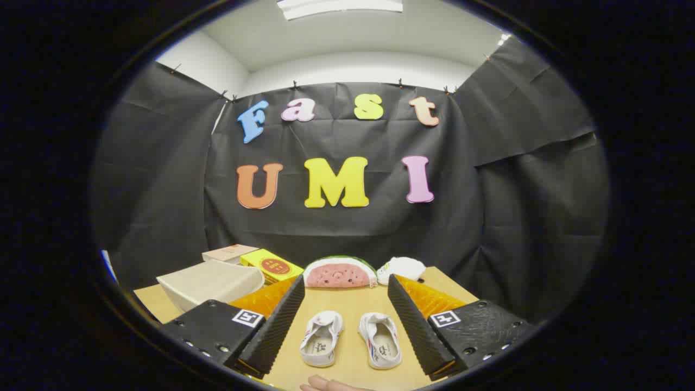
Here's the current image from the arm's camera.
Which is farther from the spot the photo was taken from, the wooden table at (353, 304) or the watermelon-slice toy at (339, 272)?
The watermelon-slice toy.
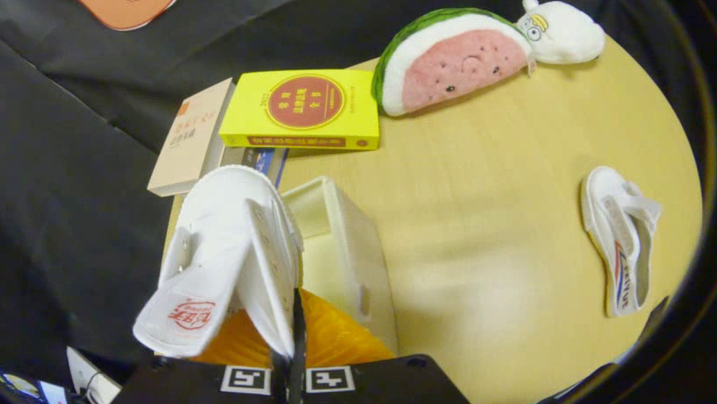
Which is farther from the spot the photo was taken from, the surface at (514, 290) or the open storage box at (345, 246)?
The surface at (514, 290).
